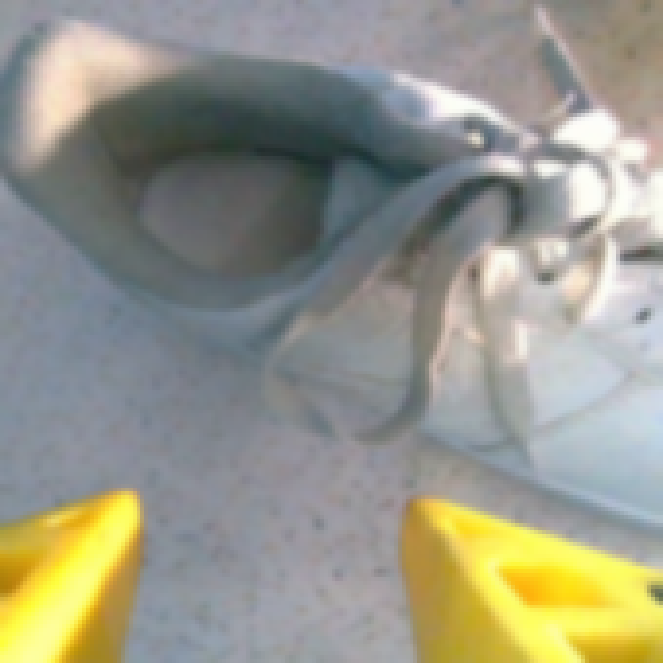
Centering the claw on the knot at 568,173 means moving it 50mm right and 55mm up.
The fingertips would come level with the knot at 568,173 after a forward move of 27mm.
